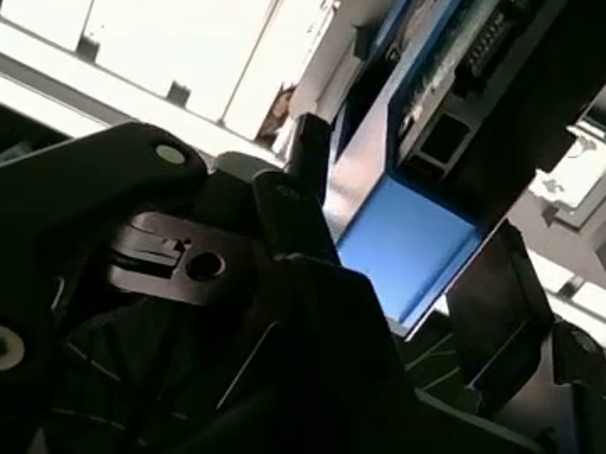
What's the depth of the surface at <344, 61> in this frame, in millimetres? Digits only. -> 249
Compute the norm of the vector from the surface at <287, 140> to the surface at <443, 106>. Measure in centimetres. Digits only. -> 17.5
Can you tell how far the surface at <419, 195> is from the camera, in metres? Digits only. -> 0.117
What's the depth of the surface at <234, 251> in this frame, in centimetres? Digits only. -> 10.7
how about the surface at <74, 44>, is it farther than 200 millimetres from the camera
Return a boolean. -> true
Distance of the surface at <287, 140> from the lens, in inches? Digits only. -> 11.2
